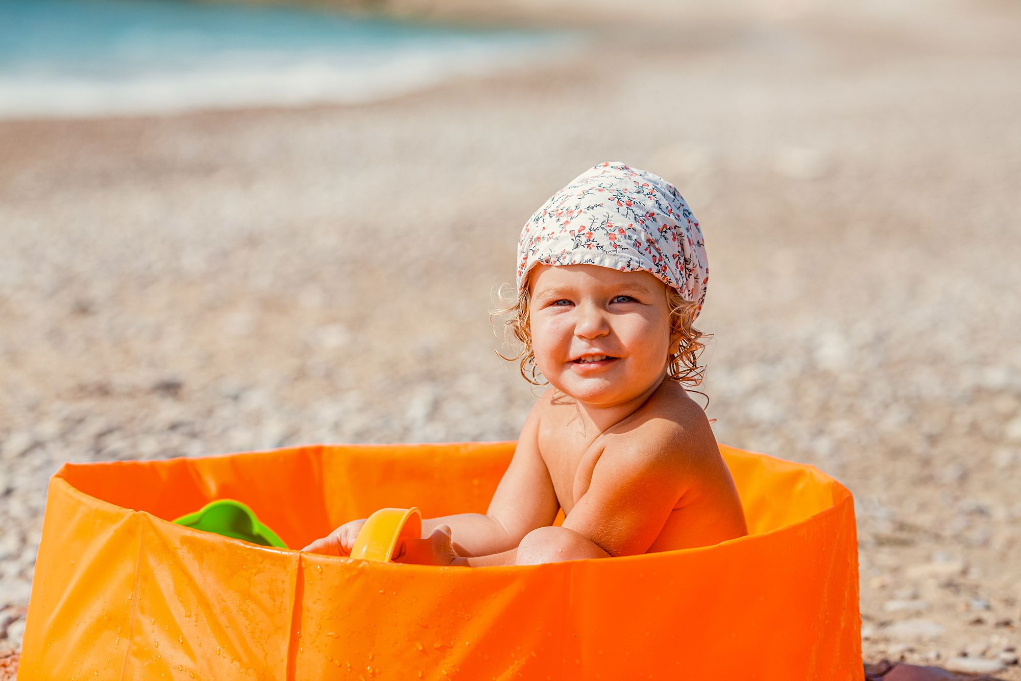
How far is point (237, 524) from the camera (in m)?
2.662
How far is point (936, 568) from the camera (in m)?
3.641
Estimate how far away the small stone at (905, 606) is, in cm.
336.7
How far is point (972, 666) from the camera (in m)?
2.920
